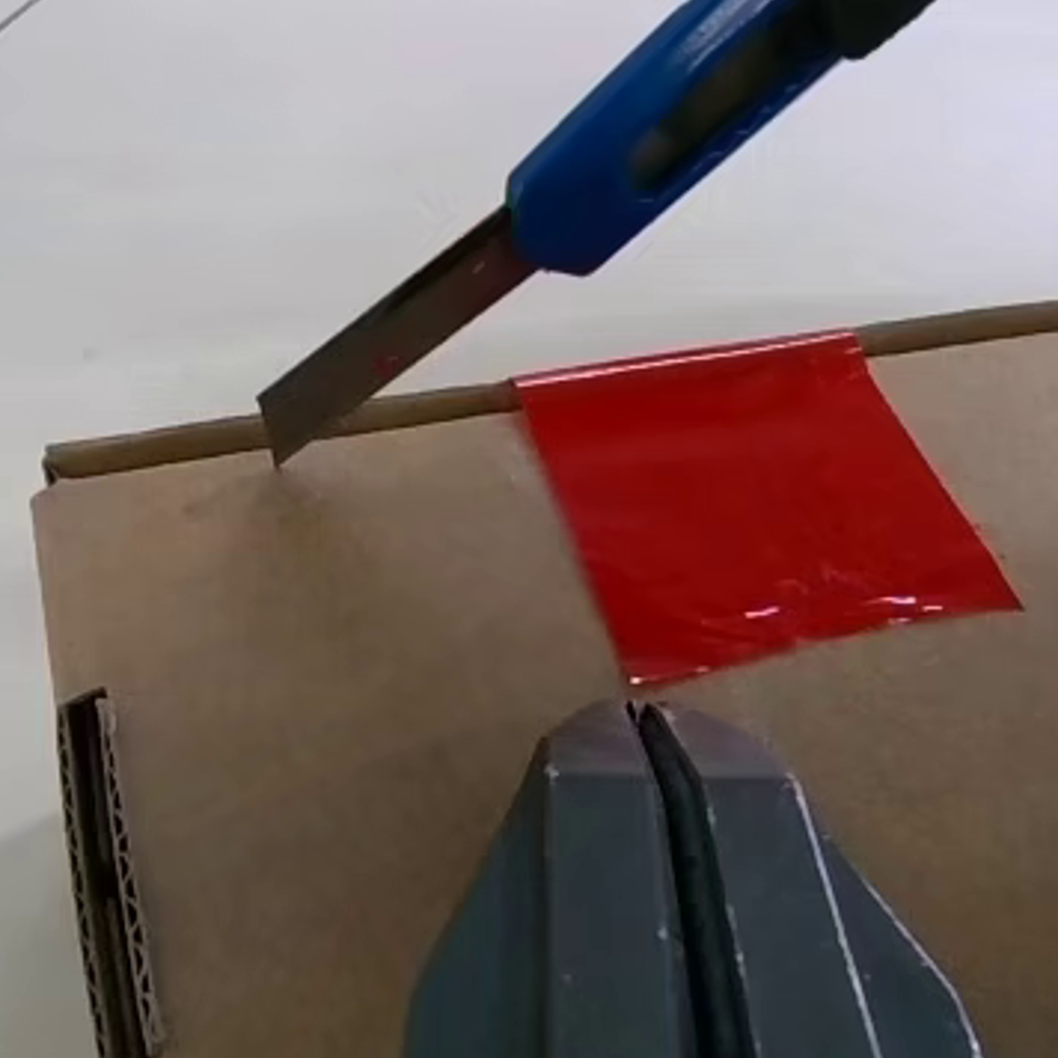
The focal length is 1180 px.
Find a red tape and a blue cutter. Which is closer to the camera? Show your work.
Red tape: at (753, 503), depth ≈ 13.7 cm
Blue cutter: at (753, 40), depth ≈ 10.0 cm
Depths: 10.0 < 13.7
Answer: blue cutter
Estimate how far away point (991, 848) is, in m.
0.109
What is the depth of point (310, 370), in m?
0.135
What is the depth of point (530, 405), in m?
0.146
